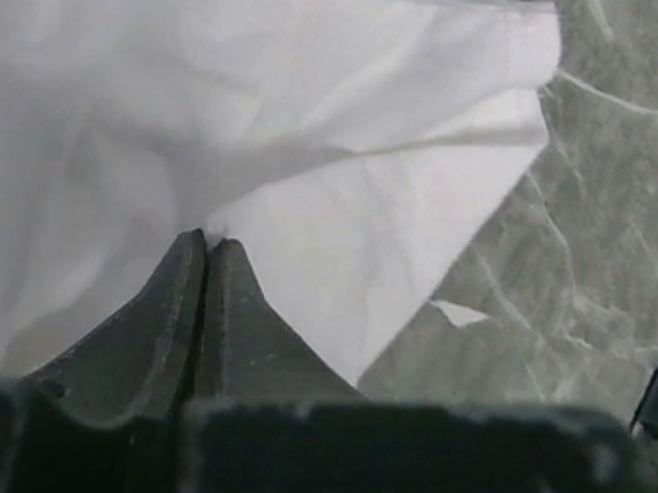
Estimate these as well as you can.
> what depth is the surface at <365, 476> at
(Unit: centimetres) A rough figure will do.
roughly 3cm
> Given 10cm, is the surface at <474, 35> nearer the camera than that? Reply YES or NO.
NO
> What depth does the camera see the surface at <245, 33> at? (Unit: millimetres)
roughly 168mm
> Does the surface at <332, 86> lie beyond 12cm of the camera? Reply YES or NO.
YES
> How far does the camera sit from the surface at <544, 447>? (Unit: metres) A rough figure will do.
roughly 0.03m
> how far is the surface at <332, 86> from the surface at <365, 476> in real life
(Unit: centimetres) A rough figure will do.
roughly 16cm
